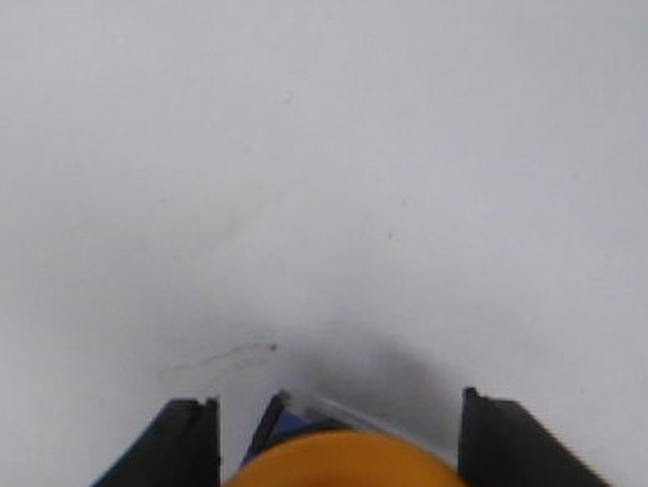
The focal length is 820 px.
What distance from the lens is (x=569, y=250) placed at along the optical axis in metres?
0.17

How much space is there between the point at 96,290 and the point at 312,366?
47 millimetres

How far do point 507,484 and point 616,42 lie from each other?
0.11 m

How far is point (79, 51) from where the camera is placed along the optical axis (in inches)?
6.92

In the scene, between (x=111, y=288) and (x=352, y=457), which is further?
(x=111, y=288)

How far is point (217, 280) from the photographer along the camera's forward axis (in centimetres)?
17.0

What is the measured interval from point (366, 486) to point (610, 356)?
91mm

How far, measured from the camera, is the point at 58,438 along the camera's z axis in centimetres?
16.5

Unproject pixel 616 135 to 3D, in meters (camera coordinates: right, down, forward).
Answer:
(0.063, -0.023, 0.177)

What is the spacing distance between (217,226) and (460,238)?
2.00 inches

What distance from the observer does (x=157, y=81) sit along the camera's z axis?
6.91 inches

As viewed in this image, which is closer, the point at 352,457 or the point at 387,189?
the point at 352,457

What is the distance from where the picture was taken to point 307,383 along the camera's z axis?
168mm

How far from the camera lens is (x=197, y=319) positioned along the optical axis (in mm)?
169

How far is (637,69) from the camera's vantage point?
179 mm

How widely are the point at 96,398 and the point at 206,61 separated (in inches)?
2.88

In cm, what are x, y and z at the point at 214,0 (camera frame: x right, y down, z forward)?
(-2.3, -5.2, 17.8)

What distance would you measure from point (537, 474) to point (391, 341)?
7.3 centimetres

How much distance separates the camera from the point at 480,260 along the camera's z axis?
0.17 meters

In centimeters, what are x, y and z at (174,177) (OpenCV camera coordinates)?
(-3.1, -1.4, 17.3)

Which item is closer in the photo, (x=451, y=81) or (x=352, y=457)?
(x=352, y=457)
